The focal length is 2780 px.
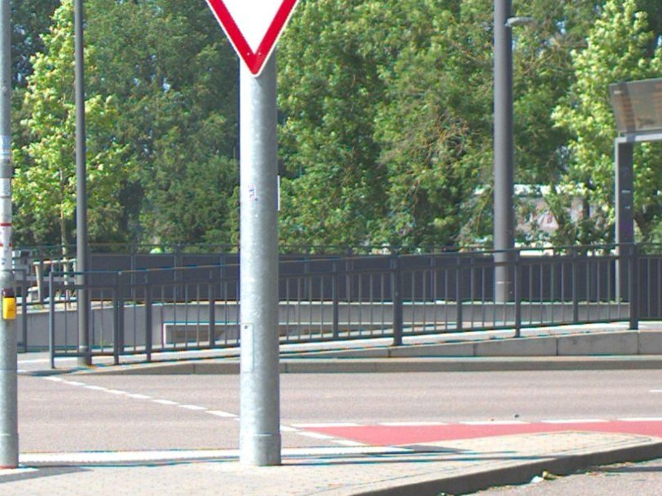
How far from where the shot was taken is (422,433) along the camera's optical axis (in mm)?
20721

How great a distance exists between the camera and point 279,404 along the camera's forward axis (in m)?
23.1

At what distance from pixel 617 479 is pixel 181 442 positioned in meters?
3.41

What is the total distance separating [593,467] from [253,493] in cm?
316

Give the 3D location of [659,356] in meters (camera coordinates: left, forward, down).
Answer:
(-3.50, 30.02, 1.15)

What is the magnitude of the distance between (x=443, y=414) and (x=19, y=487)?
6.99m

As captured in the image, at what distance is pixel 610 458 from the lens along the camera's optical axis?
18.1 m

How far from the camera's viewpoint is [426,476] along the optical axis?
16767 millimetres

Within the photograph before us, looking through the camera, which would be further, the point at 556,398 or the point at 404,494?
the point at 556,398

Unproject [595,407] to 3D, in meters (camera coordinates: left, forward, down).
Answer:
(-2.20, 23.36, 1.32)

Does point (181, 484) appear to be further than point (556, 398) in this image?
No

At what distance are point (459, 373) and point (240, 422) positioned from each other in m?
7.15

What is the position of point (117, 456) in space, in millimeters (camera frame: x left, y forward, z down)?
(1387, 18016, 1345)

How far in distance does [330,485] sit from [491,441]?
3286 millimetres

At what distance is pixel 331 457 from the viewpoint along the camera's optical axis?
17.6 metres

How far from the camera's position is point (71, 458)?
17610 mm

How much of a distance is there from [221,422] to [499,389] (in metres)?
4.89

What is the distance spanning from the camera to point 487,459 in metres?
17.7

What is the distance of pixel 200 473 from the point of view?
16.6 m

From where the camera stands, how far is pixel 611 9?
79.5 m
